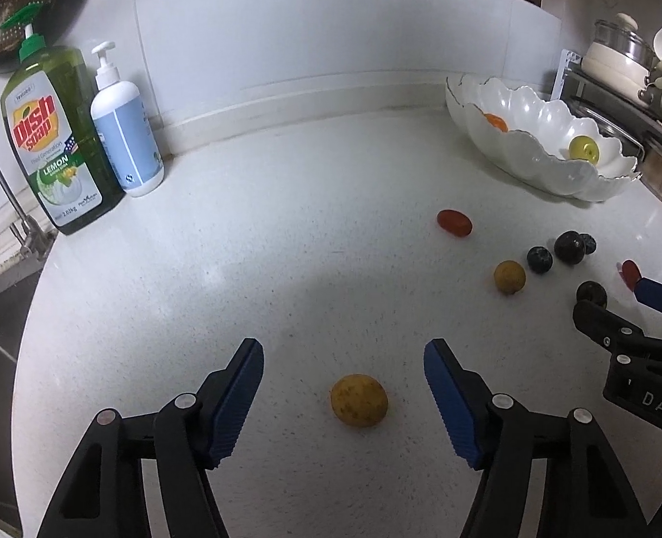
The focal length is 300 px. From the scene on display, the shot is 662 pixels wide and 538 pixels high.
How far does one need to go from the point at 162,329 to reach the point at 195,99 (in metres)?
0.30

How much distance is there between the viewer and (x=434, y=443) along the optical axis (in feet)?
0.41

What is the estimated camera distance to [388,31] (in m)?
0.32

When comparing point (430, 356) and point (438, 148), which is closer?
point (430, 356)

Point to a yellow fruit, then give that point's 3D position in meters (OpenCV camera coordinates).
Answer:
(359, 400), at (0.012, 0.059, 0.122)

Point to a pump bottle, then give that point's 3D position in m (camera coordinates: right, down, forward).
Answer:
[125, 127], at (-0.211, -0.141, 0.222)

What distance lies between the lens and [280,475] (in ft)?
0.39

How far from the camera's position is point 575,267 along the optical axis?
18.8cm

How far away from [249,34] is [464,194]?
0.32 meters

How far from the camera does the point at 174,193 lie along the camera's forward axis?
11.07 inches

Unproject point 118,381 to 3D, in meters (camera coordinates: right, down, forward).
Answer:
(-0.142, 0.074, 0.149)

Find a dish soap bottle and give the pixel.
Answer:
[55,142]

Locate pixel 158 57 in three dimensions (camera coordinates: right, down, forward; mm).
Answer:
(-217, -259, 248)

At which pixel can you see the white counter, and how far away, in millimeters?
(298, 209), 245 millimeters

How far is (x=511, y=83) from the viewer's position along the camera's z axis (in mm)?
422

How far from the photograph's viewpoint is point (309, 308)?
18.2 cm

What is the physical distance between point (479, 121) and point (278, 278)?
0.24 m

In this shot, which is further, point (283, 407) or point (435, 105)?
point (435, 105)

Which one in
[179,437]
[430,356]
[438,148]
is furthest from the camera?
[438,148]

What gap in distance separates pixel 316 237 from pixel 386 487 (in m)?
0.17

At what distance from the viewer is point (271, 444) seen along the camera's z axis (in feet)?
0.42
